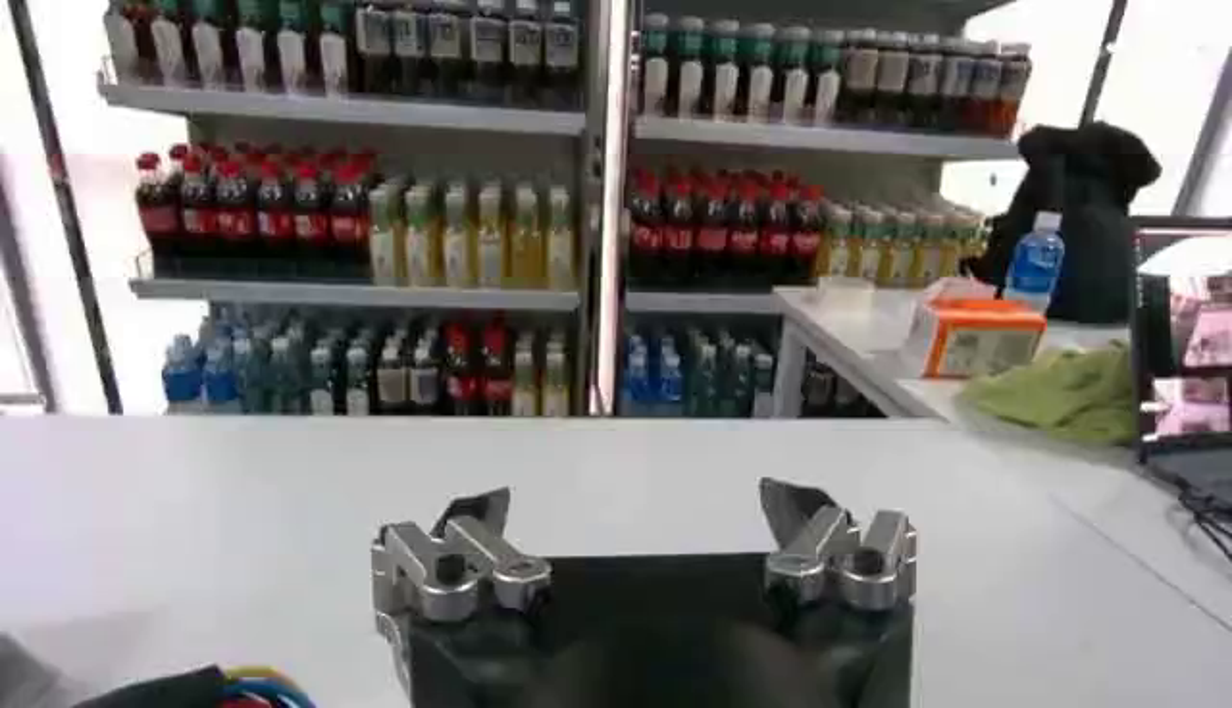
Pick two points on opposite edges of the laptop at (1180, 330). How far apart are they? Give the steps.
Physical span: about 27.5 cm
Endpoints: (1180, 218), (1180, 487)
Apparent span = 487 - 218 = 269 px
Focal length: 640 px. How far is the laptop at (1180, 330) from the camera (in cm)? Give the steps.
Depth = focal length * physical span / apparent span = 640 * 27.5 / 269 = 65.4 cm
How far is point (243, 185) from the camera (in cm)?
124.1
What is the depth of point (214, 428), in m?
0.582
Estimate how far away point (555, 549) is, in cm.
45.3
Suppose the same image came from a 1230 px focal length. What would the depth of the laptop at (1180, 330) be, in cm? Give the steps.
Depth = focal length * physical span / apparent span = 1230 * 27.5 / 269 = 125.7 cm
